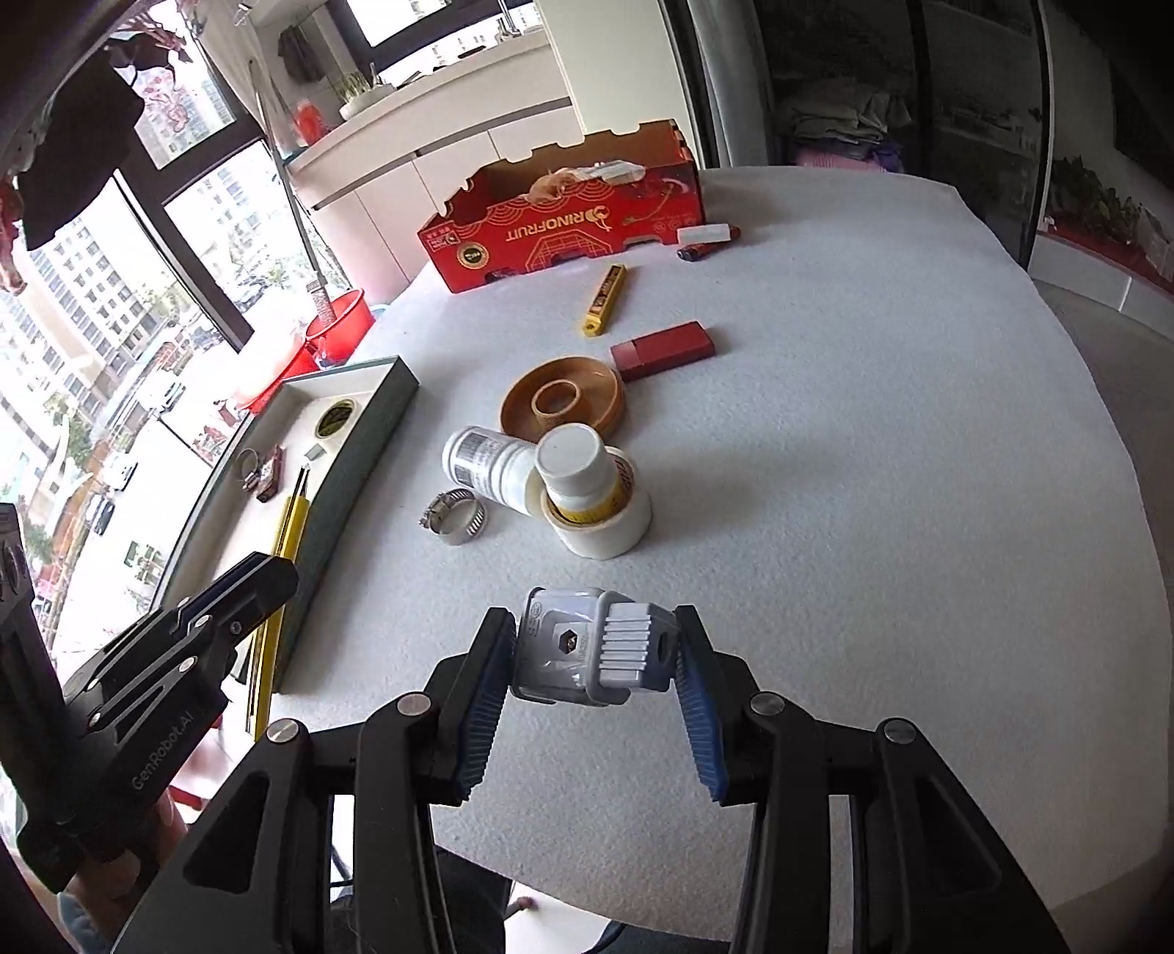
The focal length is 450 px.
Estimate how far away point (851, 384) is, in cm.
24.8
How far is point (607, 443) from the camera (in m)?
0.28
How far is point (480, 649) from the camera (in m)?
0.10
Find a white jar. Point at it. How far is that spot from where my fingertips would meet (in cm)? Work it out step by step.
Where the fingertips would meet: pixel (596, 626), depth ≈ 12.9 cm
White jar: pixel (486, 461), depth ≈ 24.2 cm
Ahead = object depth - fingertip depth = 24.2 - 12.9 = 11.3 cm
Right of the fingertips ≈ -5.9 cm
Down from the fingertips ≈ -5.8 cm
Straight-line distance = sqrt(ahead^2 + right^2 + down^2) = sqrt(11.3^2 + (-5.9)^2 + (-5.8)^2) = 14.0 cm
